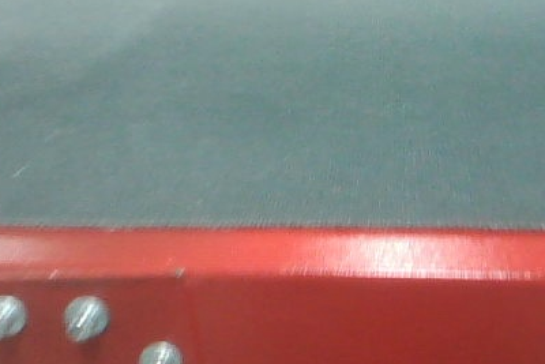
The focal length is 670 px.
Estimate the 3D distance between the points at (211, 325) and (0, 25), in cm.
48.2
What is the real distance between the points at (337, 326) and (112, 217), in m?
0.127
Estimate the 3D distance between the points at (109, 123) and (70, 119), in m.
0.030
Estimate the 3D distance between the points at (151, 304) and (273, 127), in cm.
15.9
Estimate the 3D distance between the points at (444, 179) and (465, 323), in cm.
8.5
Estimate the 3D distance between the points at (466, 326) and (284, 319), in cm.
8.5
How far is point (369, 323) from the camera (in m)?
0.313
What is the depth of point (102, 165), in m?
0.394
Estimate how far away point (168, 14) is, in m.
0.697
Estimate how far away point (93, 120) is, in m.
0.454
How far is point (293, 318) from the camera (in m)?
0.314
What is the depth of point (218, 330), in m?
0.319
